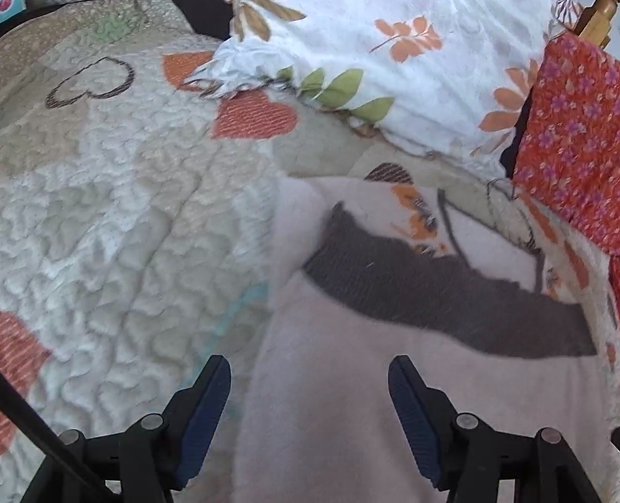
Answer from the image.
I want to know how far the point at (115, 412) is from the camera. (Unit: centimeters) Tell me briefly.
The camera is 12.5 cm from the point at (115, 412).

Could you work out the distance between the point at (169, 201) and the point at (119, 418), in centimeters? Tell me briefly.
Just about 15.1 cm.

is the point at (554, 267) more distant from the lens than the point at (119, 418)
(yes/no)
Yes

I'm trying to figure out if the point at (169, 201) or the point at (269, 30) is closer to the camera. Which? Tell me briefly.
That's the point at (169, 201).

